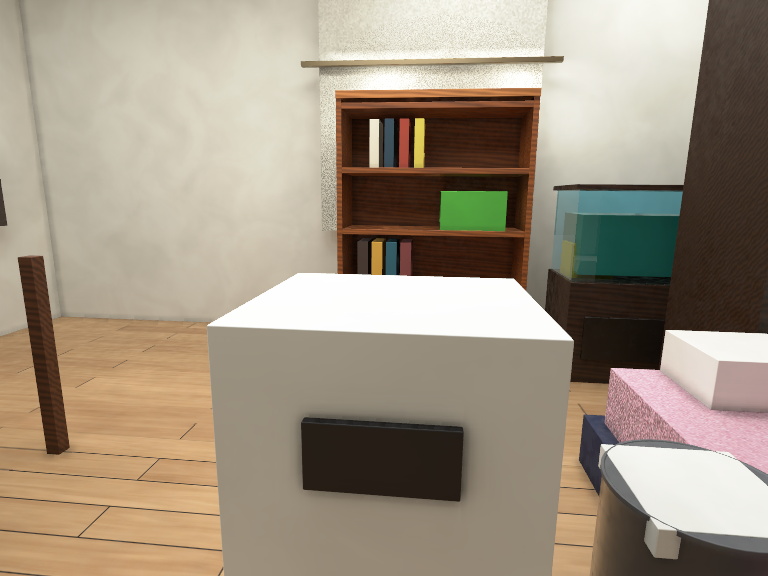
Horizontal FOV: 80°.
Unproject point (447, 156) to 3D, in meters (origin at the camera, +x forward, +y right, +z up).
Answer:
(2.715, 0.378, 0.782)

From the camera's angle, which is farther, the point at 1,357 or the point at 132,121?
the point at 132,121

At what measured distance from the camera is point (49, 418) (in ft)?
5.337

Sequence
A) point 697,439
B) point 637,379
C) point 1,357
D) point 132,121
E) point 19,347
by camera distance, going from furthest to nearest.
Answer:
point 132,121 > point 19,347 > point 1,357 > point 637,379 > point 697,439

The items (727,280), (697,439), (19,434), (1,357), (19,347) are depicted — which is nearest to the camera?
(697,439)

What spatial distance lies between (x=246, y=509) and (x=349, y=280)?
403mm

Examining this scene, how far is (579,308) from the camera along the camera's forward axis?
7.462ft

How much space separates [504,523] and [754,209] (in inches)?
61.86

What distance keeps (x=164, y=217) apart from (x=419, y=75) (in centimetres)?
200.4

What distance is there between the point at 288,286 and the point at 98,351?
253.2 cm

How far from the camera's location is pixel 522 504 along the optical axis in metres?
0.541

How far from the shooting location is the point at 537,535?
547 mm

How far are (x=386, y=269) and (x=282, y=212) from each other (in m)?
1.022

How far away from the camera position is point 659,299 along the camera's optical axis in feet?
7.301

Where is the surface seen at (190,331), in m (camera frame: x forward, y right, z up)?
(3.153, -1.336, -0.300)

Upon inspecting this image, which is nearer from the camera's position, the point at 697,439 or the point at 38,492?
the point at 697,439

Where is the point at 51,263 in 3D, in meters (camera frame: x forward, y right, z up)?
(3.389, -2.468, 0.182)

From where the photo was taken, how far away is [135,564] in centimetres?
116.9

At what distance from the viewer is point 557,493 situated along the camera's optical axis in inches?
21.01

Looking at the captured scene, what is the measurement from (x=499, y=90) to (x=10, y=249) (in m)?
3.258

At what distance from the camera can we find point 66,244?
3373mm

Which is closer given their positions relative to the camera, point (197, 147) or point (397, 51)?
point (397, 51)

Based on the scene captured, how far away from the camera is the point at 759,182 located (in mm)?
1512
